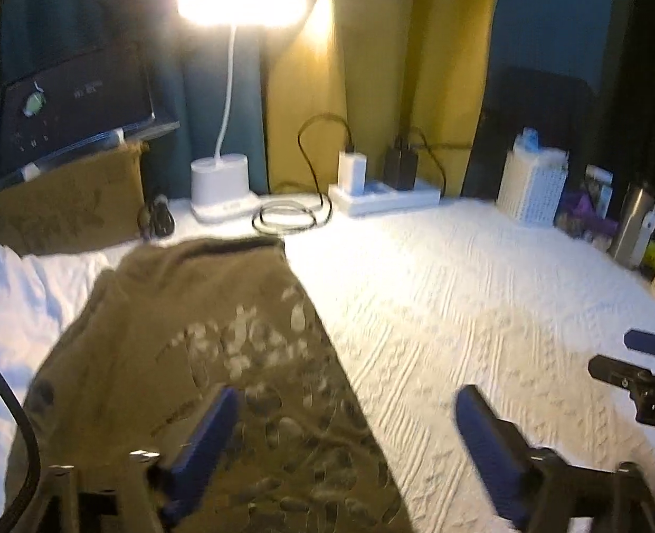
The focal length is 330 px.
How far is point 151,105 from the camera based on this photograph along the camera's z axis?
0.363 metres

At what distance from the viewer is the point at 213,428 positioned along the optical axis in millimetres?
80

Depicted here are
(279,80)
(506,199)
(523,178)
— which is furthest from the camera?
(506,199)

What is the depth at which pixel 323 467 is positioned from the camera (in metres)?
0.162

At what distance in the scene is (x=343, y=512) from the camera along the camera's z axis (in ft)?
0.448

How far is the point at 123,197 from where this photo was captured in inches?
14.12

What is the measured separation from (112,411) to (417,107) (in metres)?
0.568

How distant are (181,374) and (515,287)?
36.9cm

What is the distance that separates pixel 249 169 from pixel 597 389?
22.00 inches

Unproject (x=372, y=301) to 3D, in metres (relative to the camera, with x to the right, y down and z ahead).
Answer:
(0.045, 0.034, 0.320)

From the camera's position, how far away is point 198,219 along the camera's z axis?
44.7 centimetres

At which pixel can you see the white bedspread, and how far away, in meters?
[481,324], 0.295 meters

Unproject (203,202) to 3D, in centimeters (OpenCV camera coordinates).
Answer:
(-18.8, -10.1, 46.6)

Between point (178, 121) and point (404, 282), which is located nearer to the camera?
point (404, 282)

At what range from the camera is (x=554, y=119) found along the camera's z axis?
516mm

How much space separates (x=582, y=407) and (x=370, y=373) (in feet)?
0.663

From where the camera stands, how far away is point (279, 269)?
309 millimetres

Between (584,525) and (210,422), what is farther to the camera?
(584,525)
